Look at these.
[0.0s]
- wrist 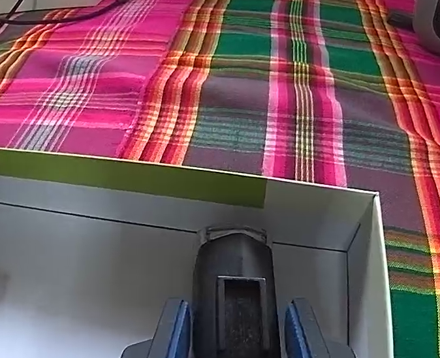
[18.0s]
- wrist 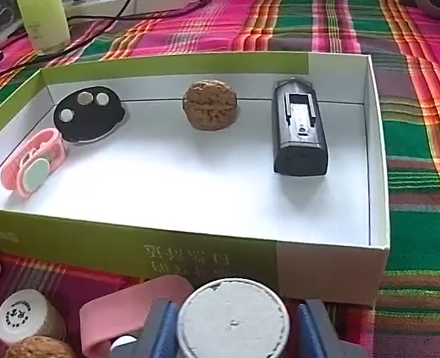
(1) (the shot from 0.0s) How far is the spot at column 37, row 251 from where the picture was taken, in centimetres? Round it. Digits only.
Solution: 15
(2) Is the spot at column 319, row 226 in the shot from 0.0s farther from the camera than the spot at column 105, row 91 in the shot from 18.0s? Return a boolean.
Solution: false
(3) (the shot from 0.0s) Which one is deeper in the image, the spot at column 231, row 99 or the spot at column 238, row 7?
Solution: spot at column 238, row 7
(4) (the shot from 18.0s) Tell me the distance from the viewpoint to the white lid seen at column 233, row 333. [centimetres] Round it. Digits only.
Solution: 10
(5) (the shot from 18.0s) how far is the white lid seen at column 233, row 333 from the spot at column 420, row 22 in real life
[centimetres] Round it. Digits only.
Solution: 38
